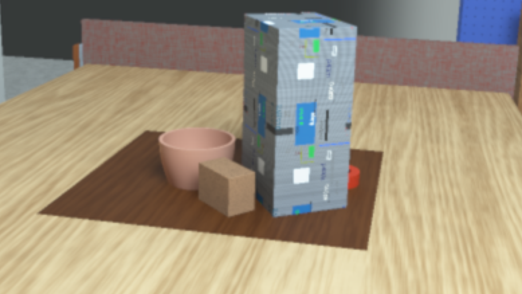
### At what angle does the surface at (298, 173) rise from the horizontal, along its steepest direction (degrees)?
90 degrees

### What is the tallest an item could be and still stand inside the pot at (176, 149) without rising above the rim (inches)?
2.4 inches

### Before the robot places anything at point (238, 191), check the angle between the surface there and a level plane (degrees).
90 degrees

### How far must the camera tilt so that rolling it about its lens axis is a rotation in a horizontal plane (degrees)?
72 degrees

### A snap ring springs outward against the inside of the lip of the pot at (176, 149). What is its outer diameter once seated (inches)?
4.0 inches

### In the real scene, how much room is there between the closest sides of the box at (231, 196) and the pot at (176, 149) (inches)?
0.5 inches

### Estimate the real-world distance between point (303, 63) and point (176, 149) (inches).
9.2 inches

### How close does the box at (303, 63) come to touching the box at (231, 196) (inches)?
0.6 inches

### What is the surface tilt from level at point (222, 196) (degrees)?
90 degrees

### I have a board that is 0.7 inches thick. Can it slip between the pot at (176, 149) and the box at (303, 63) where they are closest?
no

